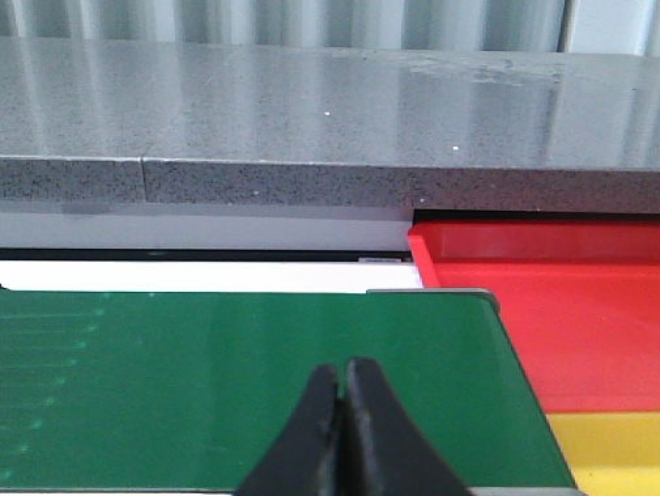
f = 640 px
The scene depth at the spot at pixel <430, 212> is 54cm.
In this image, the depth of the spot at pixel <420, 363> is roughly 32cm.
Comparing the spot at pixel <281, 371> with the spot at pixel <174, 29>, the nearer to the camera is the spot at pixel <281, 371>.
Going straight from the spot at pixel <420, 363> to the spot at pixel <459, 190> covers 23cm.
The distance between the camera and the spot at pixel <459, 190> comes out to 52cm.
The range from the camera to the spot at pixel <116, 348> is 33cm.
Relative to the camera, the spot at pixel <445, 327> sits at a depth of 35cm.
